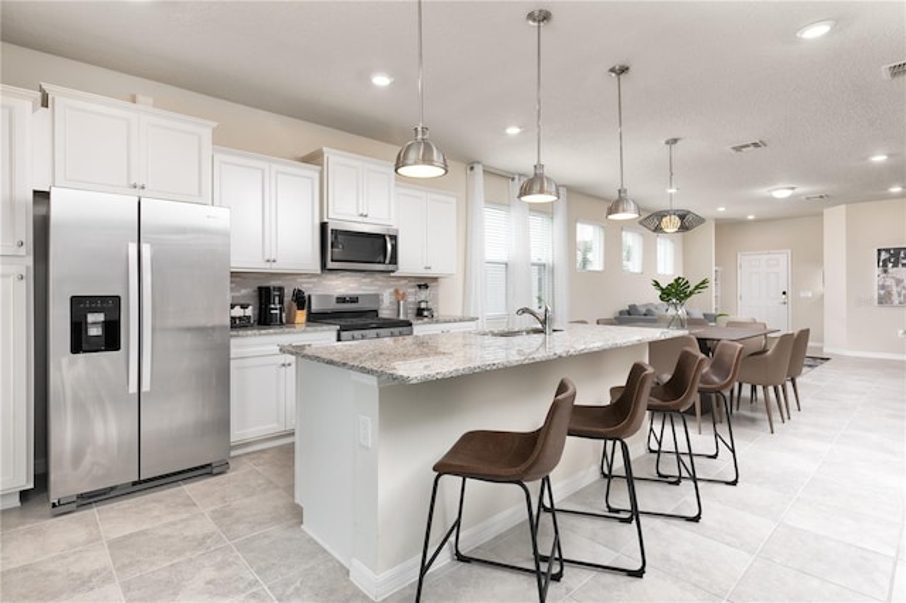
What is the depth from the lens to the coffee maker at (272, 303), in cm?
401.2
